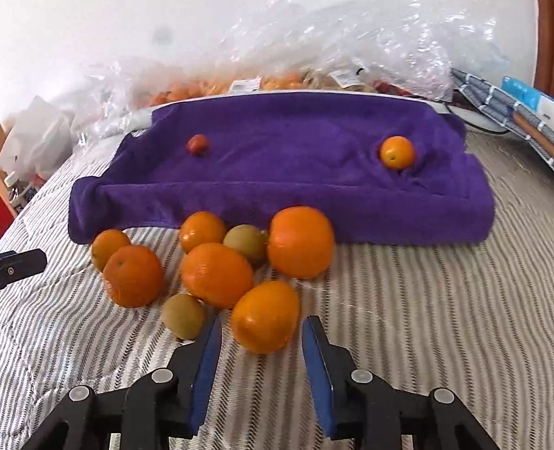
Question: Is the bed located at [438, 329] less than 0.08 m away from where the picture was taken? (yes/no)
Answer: No.

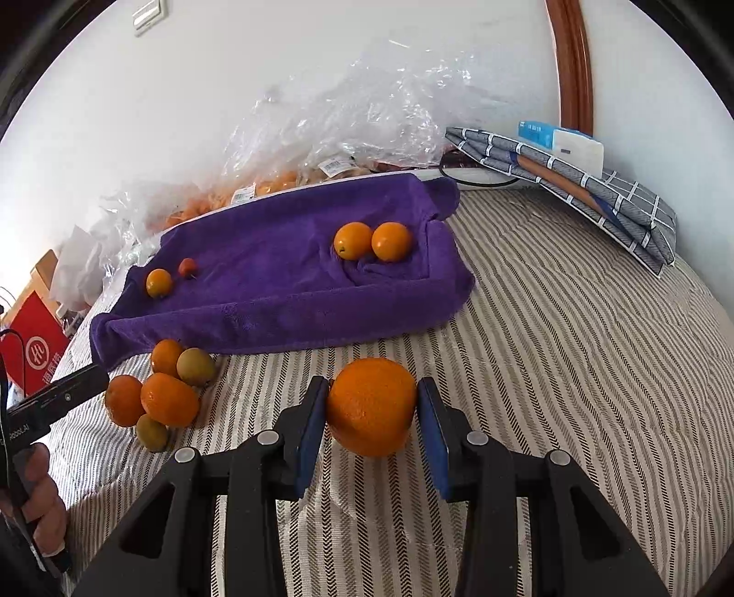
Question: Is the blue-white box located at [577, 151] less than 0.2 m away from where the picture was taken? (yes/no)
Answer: No.

